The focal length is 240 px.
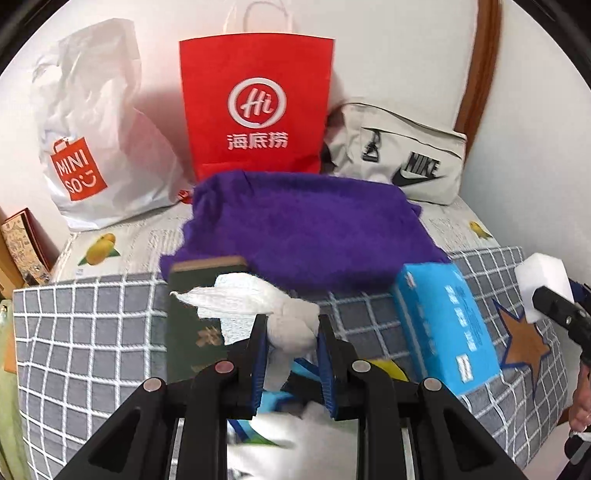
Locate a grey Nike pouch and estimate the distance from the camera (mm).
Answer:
(404,155), 397 mm

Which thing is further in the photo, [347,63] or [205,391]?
[347,63]

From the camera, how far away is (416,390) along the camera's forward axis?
63mm

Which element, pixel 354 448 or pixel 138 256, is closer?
pixel 354 448

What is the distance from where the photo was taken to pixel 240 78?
0.28m

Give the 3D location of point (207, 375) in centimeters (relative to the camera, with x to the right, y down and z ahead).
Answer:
(-2.9, 4.4, 6.6)

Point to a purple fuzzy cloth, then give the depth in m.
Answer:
(303, 225), 0.353 m

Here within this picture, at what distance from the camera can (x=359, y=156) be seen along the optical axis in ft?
1.34

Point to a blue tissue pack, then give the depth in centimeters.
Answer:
[446, 325], 19.1 centimeters

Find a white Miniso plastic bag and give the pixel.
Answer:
(94, 139)

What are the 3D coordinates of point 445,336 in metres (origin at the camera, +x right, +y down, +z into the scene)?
(0.146, 0.090, 0.183)

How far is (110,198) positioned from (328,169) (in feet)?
1.34

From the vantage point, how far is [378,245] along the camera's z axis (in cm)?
33.7

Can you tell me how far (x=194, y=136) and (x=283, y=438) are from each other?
1.339 ft

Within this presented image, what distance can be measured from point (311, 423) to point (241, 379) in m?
0.12

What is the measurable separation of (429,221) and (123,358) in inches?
20.73

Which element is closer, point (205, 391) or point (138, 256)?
point (205, 391)

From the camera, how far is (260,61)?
0.27 meters

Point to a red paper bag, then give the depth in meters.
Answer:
(256,101), 0.315 meters

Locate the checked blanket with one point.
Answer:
(82,341)

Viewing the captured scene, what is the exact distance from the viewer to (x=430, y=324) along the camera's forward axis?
0.20m

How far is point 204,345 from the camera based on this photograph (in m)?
0.16

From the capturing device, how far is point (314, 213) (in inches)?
14.82
